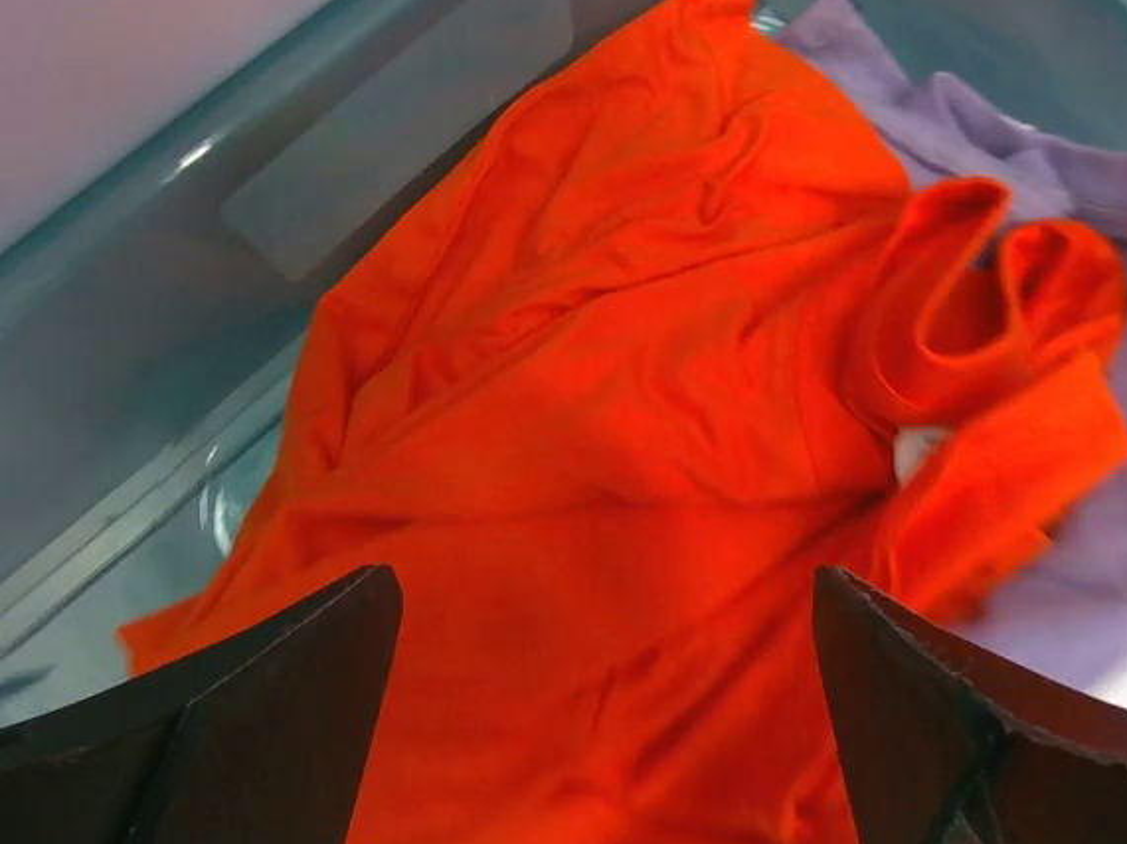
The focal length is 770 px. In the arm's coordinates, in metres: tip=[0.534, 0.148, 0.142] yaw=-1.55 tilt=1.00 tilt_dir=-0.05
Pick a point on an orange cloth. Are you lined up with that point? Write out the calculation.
Orange cloth: pixel (604, 396)
Where the gripper would land, going straight down: (583, 581)
Gap right in the image ≈ 0.005 m
Gap up in the image ≈ 0.054 m
Image right, in the arm's axes = (cos(yaw), sin(yaw)) = (cos(-1.55), sin(-1.55)) = (0.021, -1.000)
Image up, in the arm's axes = (-sin(yaw), cos(yaw)) = (1.000, 0.021)
Move = gap right · image right + gap up · image up = 0.005 · (0.021, -1.000) + 0.054 · (1.000, 0.021) = (0.054, -0.004) m
Target = tip + move = (0.534, 0.148) + (0.054, -0.004) = (0.588, 0.144) m
Length of the move = √(0.054² + (-0.004)²) = 0.054 m
Lined up (within 0.02 m)? 0.054 ≥ 0.02, so no
